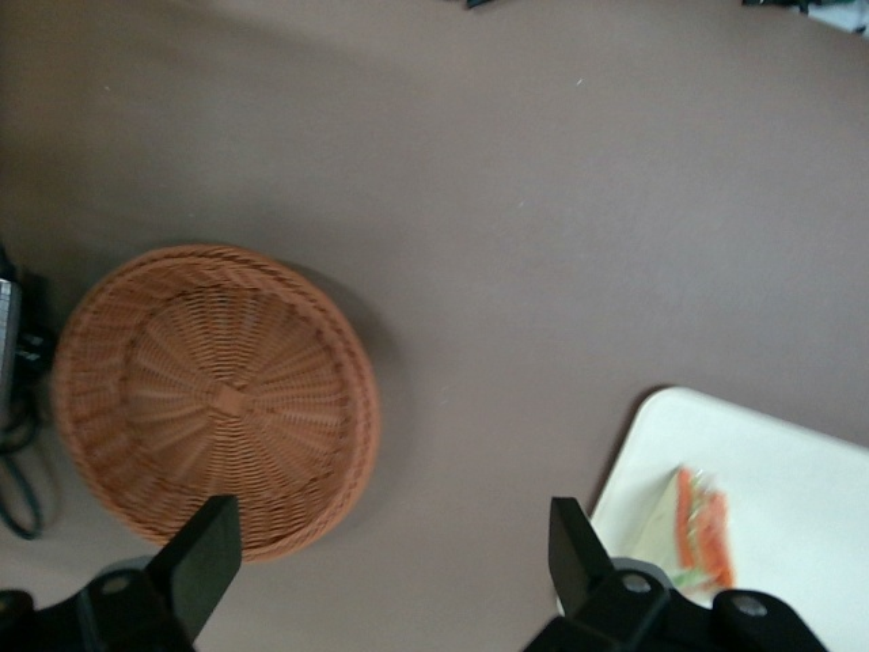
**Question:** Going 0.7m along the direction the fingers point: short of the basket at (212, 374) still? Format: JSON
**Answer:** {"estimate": false}

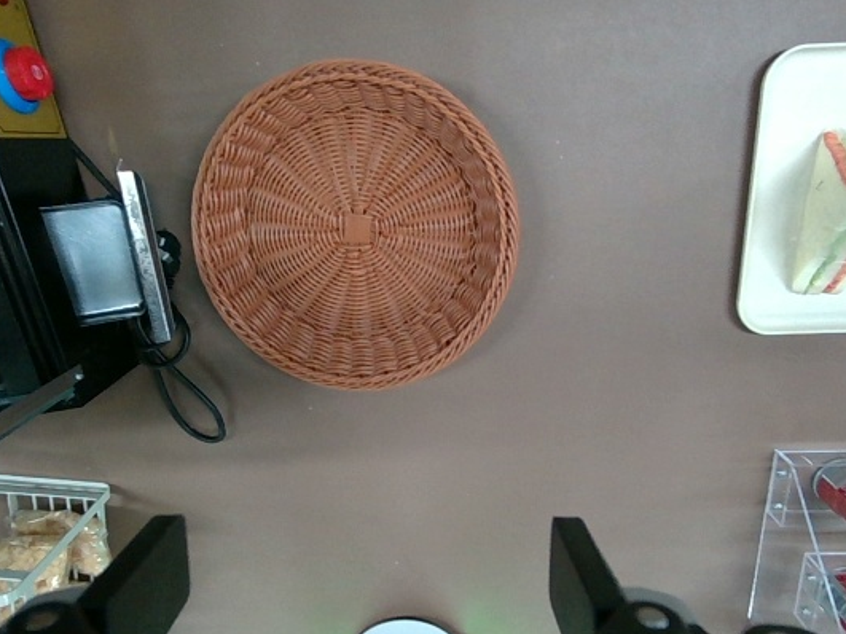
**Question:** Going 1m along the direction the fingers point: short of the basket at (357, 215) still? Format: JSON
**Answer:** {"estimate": false}

